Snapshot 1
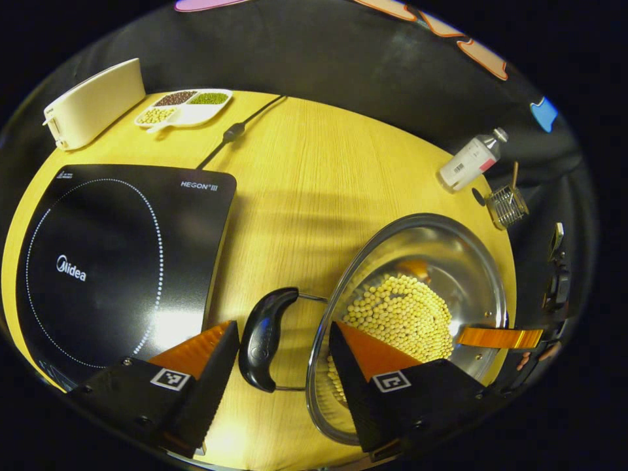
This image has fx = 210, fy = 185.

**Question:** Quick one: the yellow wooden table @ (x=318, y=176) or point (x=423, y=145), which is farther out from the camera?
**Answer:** Point (x=423, y=145)

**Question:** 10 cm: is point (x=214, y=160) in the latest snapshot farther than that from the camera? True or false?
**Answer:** True

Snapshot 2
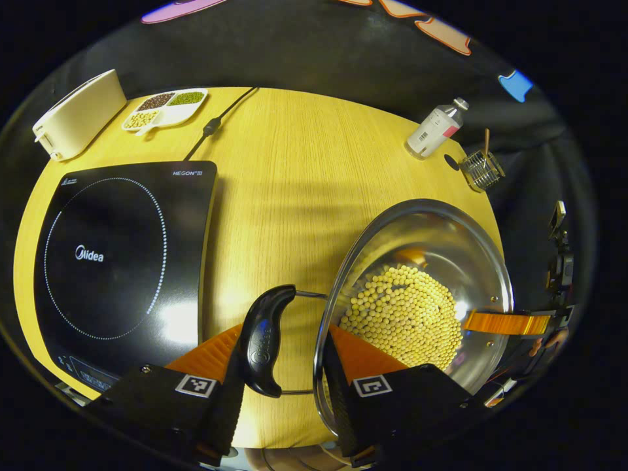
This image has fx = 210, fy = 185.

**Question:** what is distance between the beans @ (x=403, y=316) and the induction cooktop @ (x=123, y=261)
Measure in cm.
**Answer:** About 30.6 cm

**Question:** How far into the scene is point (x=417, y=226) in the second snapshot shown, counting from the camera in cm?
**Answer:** About 19.4 cm

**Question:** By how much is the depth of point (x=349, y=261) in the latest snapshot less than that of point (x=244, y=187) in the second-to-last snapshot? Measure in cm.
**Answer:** 8.7 cm

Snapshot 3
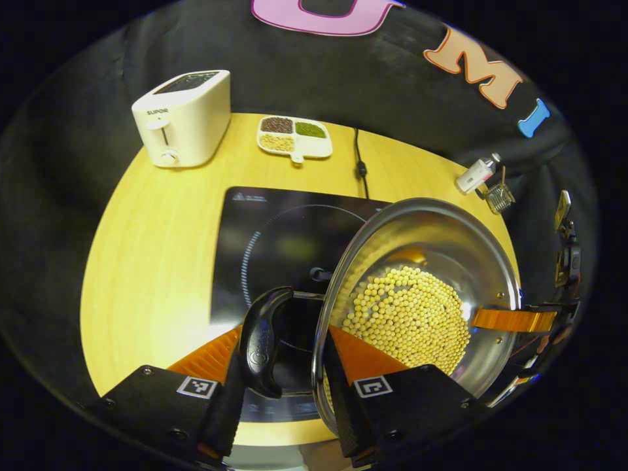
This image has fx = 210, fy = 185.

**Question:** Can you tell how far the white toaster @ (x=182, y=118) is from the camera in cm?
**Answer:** About 20.9 cm

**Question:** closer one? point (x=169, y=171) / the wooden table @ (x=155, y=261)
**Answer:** The wooden table @ (x=155, y=261)

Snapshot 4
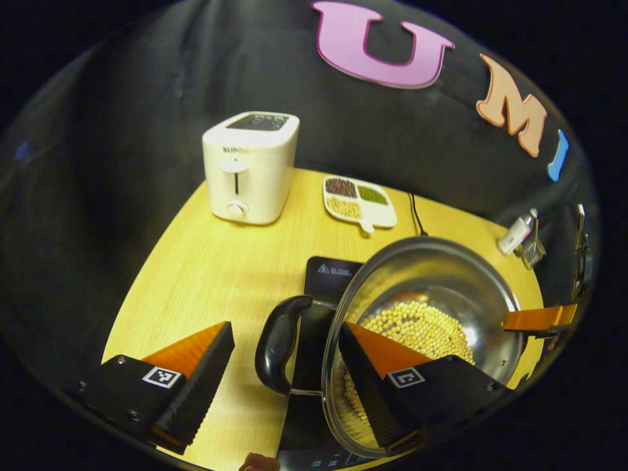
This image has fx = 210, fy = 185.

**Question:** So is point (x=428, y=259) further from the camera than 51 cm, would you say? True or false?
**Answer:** False

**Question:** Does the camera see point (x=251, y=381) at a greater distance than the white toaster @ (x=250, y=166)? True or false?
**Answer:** False

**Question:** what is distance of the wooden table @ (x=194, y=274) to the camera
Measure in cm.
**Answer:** About 24.0 cm

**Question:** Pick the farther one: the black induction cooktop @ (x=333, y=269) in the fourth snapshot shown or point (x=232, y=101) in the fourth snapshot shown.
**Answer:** Point (x=232, y=101) in the fourth snapshot shown

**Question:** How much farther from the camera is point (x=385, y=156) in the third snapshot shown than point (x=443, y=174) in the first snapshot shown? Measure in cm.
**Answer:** 15.1 cm

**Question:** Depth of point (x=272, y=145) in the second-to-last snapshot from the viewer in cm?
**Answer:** About 37.9 cm

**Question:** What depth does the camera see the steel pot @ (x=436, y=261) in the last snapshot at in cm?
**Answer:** About 21.3 cm

